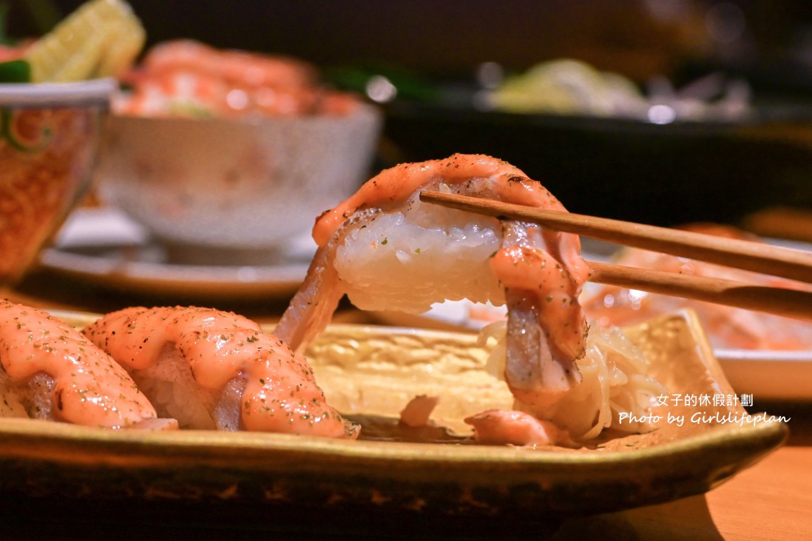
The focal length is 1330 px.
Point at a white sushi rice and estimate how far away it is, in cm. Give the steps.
Position in the image: (419, 259)
Opposite edges: (334, 265), (499, 247)
Size in pixels = sqrt((499 - 334)^2 + (265 - 247)^2) = 166 px
Physical size ≈ 4.1 cm
Distance = focal length * physical size / size in pixels = 1330 * 4.1 / 166 = 32.8 cm
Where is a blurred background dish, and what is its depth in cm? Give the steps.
Position in the image: (230, 149)
Opposite edges: (101, 151), (374, 149)
Size in pixels = sqrt((374 - 101)^2 + (151 - 149)^2) = 273 px
Physical size ≈ 11.4 cm
Distance = focal length * physical size / size in pixels = 1330 * 11.4 / 273 = 55.5 cm
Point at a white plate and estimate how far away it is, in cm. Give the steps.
Position in the image: (154, 266)
Opposite edges: (42, 252), (300, 281)
Size in pixels = sqrt((300 - 42)^2 + (281 - 252)^2) = 260 px
Physical size ≈ 10.3 cm
Distance = focal length * physical size / size in pixels = 1330 * 10.3 / 260 = 52.7 cm
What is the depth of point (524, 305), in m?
0.315
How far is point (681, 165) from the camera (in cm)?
62.3
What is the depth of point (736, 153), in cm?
62.6
